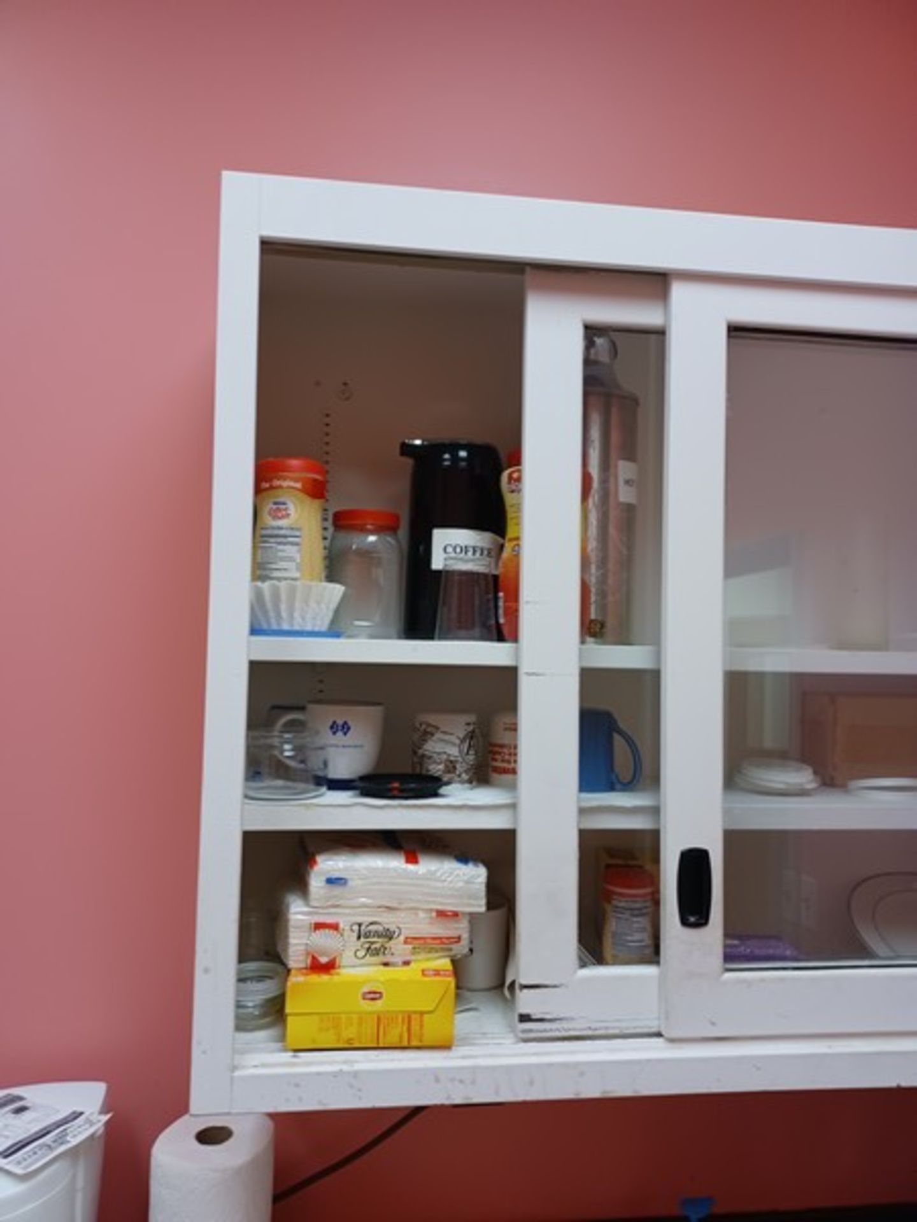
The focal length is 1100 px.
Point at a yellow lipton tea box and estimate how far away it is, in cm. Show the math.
Position in the image: (372, 1007)
Edges: (286, 1012), (454, 1002)
Apparent span = √((454 - 286)² + (1012 - 1002)²) = 168 px
Physical span ≈ 18.4 cm
Depth = focal length · physical span / apparent span = 1100 · 18.4 / 168 = 120.5 cm
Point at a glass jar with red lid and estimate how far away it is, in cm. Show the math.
Position in the image: (367, 572)
Edges: (362, 510), (370, 637)
Apparent span = √((370 - 362)² + (637 - 510)²) = 127 px
Physical span ≈ 16.3 cm
Depth = focal length · physical span / apparent span = 1100 · 16.3 / 127 = 141.2 cm
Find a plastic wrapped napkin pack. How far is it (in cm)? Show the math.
Position in the image: (363, 934)
Edges: (277, 932), (466, 939)
Apparent span = √((466 - 277)² + (939 - 932)²) = 189 px
Physical span ≈ 21.2 cm
Depth = focal length · physical span / apparent span = 1100 · 21.2 / 189 = 123.4 cm
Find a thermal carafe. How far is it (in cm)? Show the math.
Position in the image: (450, 523)
Edges: (428, 638), (465, 443)
Apparent span = √((465 - 428)² + (638 - 443)²) = 198 px
Physical span ≈ 24.9 cm
Depth = focal length · physical span / apparent span = 1100 · 24.9 / 198 = 138.3 cm
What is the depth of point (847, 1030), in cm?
126.3
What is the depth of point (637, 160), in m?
1.665
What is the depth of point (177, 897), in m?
1.515
